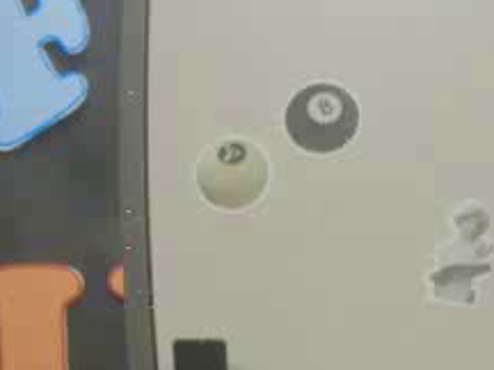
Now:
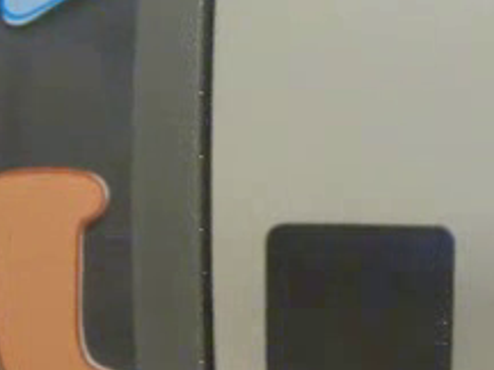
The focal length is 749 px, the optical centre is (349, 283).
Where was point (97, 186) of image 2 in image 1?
[73, 275]
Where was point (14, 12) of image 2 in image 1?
[1, 141]
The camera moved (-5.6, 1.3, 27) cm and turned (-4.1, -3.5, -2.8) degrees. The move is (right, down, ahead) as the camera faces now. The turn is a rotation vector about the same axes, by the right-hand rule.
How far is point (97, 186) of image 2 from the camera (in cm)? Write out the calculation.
Match in image 1: (73, 275)
Lens distortion: too large to triangulate
Depth by eye ≈ 69.6 cm
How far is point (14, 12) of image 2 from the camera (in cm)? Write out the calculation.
Match in image 1: (1, 141)
Lens distortion: too large to triangulate
Depth by eye ≈ 71.5 cm
